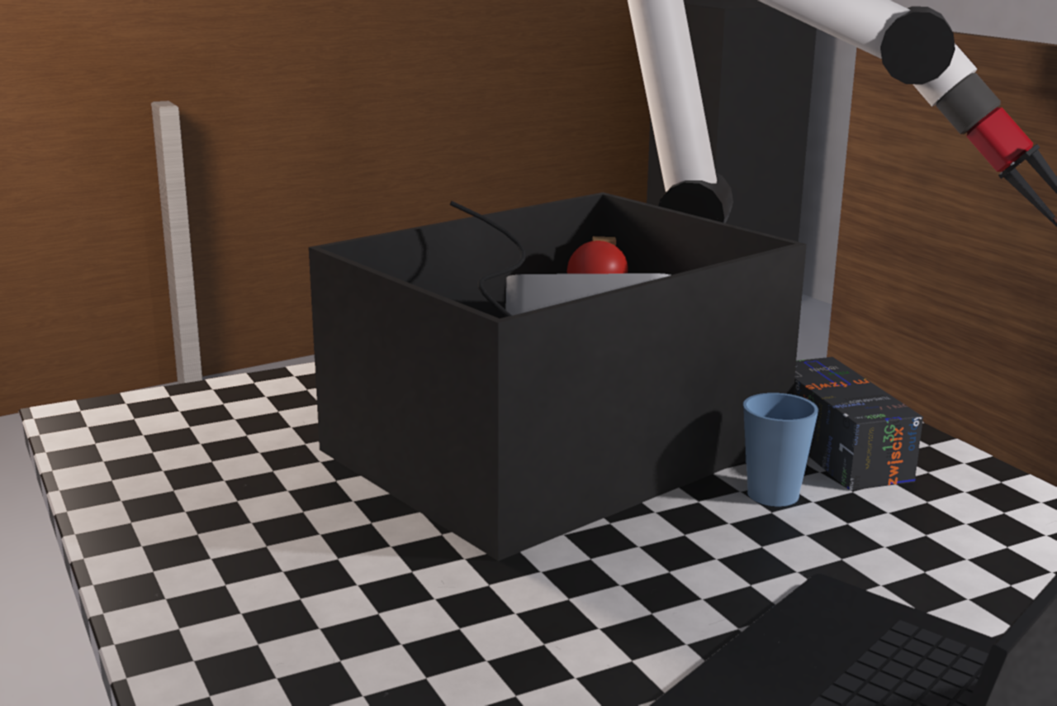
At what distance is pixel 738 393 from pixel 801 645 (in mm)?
352

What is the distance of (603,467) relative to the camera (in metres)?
1.142

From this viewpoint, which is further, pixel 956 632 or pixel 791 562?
pixel 791 562

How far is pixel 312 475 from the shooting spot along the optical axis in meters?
1.242

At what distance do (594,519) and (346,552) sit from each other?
0.760 ft

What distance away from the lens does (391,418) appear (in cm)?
117.2

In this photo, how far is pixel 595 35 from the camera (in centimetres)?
423.3

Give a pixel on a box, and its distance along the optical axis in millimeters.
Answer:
(858, 426), 1197 millimeters

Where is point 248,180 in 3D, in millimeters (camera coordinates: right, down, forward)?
(-837, -514, 3695)

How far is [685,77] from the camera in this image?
4.964 feet

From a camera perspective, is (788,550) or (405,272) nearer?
(788,550)

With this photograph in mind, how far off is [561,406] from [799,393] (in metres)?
0.336

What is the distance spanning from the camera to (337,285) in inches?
47.13

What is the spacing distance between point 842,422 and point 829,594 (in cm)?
25.2

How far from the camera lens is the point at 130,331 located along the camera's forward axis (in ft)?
11.910

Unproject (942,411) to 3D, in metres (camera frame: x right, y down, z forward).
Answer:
(0.589, 0.083, 1.759)

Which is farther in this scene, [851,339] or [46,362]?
[46,362]

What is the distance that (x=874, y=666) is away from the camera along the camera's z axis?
3.007 feet
